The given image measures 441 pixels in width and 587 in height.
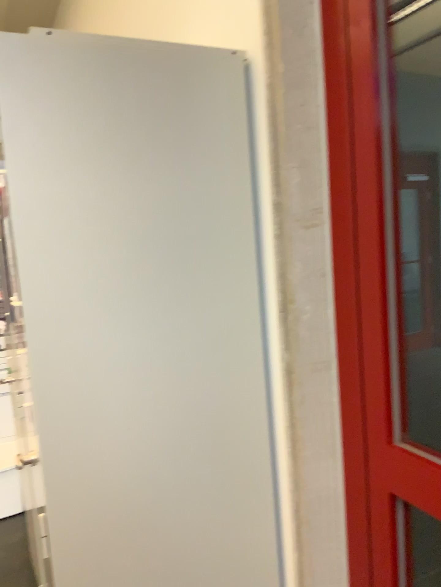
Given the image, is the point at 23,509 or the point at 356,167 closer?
the point at 356,167

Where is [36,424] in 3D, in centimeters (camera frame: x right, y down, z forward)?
(-35, 26, 94)

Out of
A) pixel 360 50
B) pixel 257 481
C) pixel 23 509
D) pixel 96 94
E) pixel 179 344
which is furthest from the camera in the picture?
pixel 23 509

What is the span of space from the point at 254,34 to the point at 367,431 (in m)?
0.89

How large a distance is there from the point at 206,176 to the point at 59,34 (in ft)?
1.25

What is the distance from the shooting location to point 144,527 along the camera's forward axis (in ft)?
3.33

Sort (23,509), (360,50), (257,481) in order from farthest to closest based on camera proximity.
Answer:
1. (23,509)
2. (257,481)
3. (360,50)

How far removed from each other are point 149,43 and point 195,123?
0.59ft

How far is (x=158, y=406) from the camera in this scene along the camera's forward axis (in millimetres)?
1011

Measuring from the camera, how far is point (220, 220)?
1.05 meters

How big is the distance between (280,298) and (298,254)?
0.11 m

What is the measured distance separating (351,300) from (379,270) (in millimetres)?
87

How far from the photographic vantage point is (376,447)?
946 mm

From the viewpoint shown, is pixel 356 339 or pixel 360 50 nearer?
pixel 360 50

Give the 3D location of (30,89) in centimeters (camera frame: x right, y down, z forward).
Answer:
(-34, -36, 88)

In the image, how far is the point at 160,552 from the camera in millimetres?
1034

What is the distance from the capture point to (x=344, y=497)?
40.7 inches

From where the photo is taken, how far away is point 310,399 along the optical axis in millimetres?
1045

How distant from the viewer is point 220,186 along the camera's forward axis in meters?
1.04

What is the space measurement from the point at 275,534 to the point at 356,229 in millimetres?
760

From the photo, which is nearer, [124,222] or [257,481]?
[124,222]

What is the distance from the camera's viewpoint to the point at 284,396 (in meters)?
1.10

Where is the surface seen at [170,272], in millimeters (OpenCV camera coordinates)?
(-103, -29, 1007)
